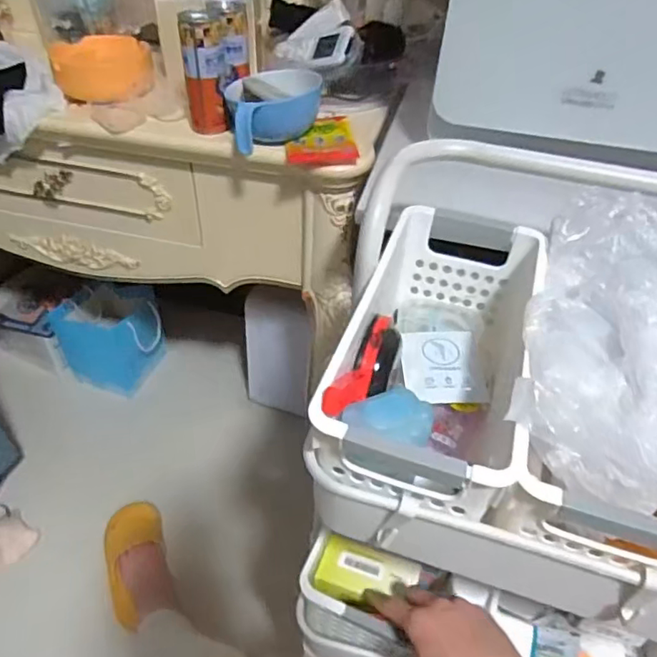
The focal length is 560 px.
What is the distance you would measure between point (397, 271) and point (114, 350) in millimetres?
933

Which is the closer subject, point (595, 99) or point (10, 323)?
point (595, 99)

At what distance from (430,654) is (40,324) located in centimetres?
118.0

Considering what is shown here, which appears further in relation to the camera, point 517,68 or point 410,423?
point 517,68

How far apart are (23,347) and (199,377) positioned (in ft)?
1.445

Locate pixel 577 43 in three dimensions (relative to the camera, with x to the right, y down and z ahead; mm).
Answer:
(259, -296, 607)

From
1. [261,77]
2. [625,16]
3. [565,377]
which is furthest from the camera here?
[261,77]

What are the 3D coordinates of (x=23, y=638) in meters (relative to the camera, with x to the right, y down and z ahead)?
(-0.542, 0.551, 0.949)

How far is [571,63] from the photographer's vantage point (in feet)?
2.033

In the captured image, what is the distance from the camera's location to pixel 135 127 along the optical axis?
76.1 centimetres

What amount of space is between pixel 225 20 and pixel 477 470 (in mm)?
622

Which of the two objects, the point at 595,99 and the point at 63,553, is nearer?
the point at 595,99

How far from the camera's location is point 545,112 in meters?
0.649

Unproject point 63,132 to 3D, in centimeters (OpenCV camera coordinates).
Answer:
(-36.3, -26.7, 77.4)

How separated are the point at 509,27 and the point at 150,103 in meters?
0.475

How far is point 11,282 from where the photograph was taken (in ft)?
4.553

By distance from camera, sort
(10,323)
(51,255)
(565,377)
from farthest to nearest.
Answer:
(10,323), (51,255), (565,377)

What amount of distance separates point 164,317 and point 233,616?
72.3 centimetres

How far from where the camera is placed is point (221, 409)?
133.4 cm

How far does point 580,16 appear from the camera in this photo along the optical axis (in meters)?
0.594

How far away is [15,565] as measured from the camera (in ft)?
3.348

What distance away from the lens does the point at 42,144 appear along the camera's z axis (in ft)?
2.724

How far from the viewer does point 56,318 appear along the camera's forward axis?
1.275m
